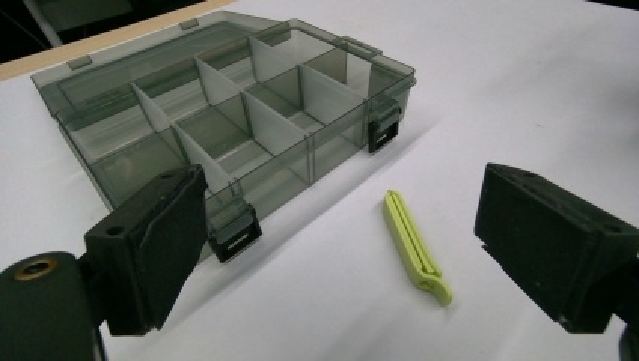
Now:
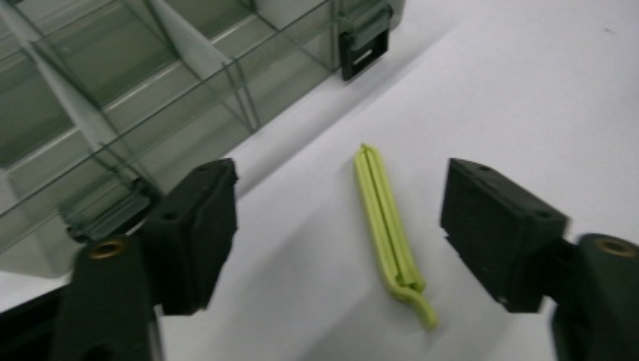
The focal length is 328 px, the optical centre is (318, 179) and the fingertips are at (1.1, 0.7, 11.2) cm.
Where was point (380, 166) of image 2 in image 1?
[403, 203]
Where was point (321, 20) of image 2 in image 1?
[359, 114]
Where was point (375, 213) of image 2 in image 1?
[403, 231]
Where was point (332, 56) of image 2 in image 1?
[362, 137]
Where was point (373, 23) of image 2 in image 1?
[389, 116]
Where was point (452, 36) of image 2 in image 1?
[439, 127]
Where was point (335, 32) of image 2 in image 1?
[365, 122]
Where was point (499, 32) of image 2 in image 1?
[470, 125]
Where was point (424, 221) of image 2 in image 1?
[435, 240]
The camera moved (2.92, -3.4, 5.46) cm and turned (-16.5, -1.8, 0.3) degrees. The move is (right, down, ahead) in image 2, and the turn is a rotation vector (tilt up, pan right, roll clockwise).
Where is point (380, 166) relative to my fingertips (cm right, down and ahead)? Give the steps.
Match in image 1: (403, 203)
Lens distortion: small
With the camera's turn undone = (403, 203) rotated by (16.5, 1.8, -0.3) degrees = (416, 107)
Parallax in y = 107 - 166 = -59 px
Pixels from centre = 107 - 179 = -72 px
Depth = (focal length · move down - pixels from centre · move ahead) / parallax = (328 · (-3.4) - (-72) · 5.46) / (-59) = (-1115.2 - (-393.12)) / (-59) = -722.08 / (-59) = 12.2 cm
Right of the camera = (x - centre x) · depth / focal length = (380 - 318) · 12.2 / 328 = 2.3 cm
Down from the camera = (y - centre y) · depth / focal length = (166 - 179) · 12.2 / 328 = -0.5 cm
From the fingertips = (right, down, depth) - fingertips = (2.3, -0.5, 12.2) - (1.1, 0.7, 11.2) = (1.2, -1.2, 1.0) cm
Between the fingers? maybe
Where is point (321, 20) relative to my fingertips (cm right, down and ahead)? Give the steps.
Match in image 1: (359, 114)
Lens distortion: small
With the camera's turn undone = (359, 114) rotated by (16.5, 1.8, -0.3) degrees = (374, 6)
Parallax in x = 374 - 321 = 53 px
Pixels from centre = 374 - 318 = 56 px
Depth = (focal length · move right - pixels from centre · move ahead) / parallax = (328 · 2.92 - 56 · 5.46) / 53 = (957.76 - 305.76) / 53 = 652 / 53 = 12.3 cm
Right of the camera = (x - centre x) · depth / focal length = (321 - 318) · 12.3 / 328 = 0.1 cm
Down from the camera = (y - centre y) · depth / focal length = (20 - 179) · 12.3 / 328 = -6.0 cm
From the fingertips = (right, down, depth) - fingertips = (0.1, -6.0, 12.3) - (1.1, 0.7, 11.2) = (-1.0, -6.7, 1.1) cm
Between the fingers? no
